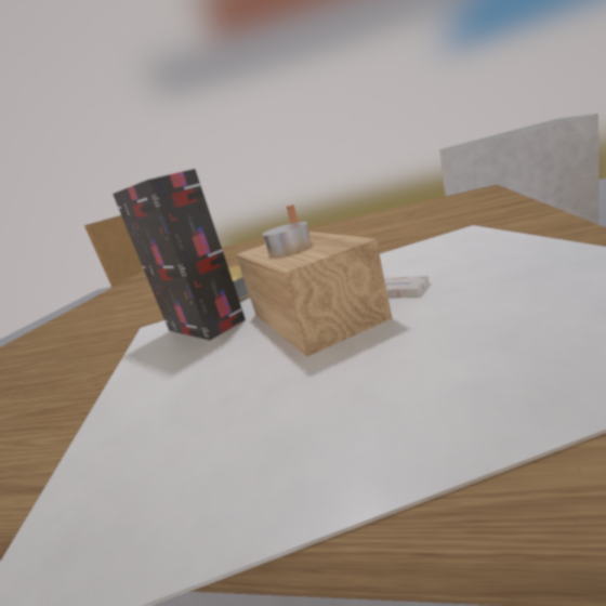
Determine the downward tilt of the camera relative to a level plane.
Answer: Approx. 19 deg.
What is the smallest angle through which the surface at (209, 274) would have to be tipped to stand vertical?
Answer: Approx. 0 deg.
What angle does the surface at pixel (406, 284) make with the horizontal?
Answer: Approx. 1 deg.
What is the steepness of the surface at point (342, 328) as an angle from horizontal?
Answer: Approx. 90 deg.
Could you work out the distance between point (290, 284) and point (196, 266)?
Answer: Approx. 14 cm.
